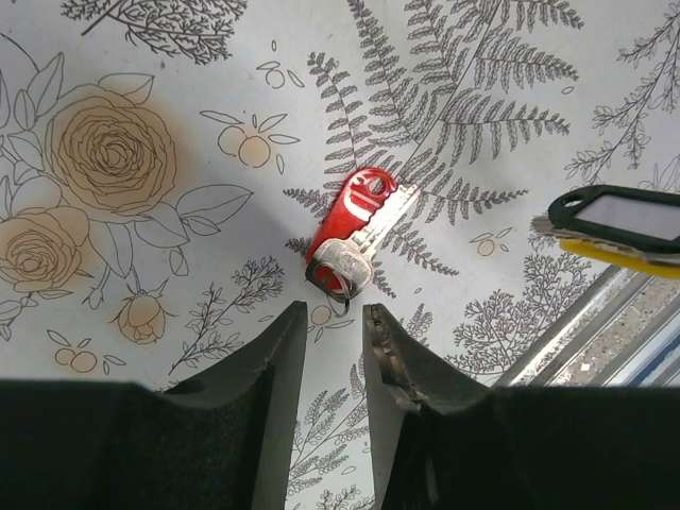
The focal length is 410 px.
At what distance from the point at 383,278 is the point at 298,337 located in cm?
5.7

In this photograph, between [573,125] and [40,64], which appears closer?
[40,64]

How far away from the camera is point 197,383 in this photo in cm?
7.5

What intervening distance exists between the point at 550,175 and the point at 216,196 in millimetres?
132

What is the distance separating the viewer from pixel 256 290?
0.506 feet

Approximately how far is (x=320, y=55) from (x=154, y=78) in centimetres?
5.3

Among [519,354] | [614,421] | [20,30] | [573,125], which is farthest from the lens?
[519,354]

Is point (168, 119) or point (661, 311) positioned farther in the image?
point (661, 311)

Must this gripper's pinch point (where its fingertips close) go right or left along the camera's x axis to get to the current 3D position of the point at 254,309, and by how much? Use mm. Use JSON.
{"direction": "left", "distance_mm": 30}

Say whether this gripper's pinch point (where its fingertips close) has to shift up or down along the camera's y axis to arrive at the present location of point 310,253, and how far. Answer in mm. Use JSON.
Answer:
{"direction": "up", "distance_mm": 21}

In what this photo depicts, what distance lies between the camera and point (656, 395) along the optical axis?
0.033 m

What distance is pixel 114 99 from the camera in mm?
125

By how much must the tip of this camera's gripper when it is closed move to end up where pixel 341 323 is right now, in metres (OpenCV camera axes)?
(0.003, 0.007, 0.017)

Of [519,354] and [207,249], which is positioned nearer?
[207,249]

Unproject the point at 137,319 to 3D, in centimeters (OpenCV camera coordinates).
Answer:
(-7.4, 2.1, 14.7)

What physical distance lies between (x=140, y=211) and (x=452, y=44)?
121mm

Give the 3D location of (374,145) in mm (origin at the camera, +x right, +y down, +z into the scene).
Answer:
(11, -41, 148)

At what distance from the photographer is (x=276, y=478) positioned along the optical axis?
84 millimetres

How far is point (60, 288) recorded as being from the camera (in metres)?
0.138

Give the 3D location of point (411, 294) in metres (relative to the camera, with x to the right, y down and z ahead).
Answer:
(0.028, 0.014, 0.170)

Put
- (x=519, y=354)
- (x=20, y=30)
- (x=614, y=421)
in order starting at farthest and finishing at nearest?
(x=519, y=354) → (x=20, y=30) → (x=614, y=421)

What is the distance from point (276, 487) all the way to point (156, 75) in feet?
0.394

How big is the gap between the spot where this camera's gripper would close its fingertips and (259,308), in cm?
2.9

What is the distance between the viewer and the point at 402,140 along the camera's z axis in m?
0.150

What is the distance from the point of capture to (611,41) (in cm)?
15.6

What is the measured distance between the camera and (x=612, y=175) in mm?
175

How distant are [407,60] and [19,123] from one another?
12.4 cm
